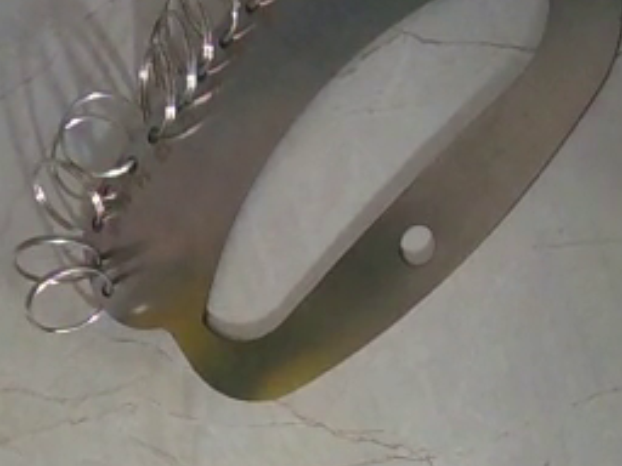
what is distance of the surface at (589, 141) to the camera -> 17.7 cm.
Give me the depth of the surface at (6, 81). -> 28.1 cm.
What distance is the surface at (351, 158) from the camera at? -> 20.7 cm.
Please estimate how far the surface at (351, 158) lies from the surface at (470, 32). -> 3.5 cm.
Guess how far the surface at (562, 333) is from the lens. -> 17.5 cm.
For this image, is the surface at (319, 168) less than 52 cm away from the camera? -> Yes.
